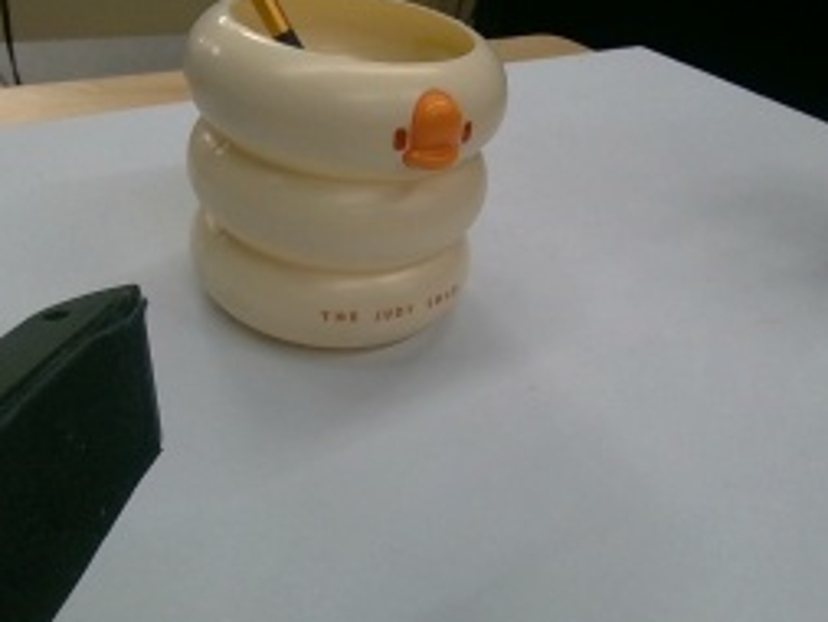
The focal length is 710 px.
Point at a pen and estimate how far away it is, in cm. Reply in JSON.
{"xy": [270, 8], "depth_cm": 23.1}
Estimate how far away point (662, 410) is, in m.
0.252
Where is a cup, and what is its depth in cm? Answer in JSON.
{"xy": [348, 122], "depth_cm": 19.6}
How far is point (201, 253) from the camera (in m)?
0.247
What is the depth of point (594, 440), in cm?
23.5
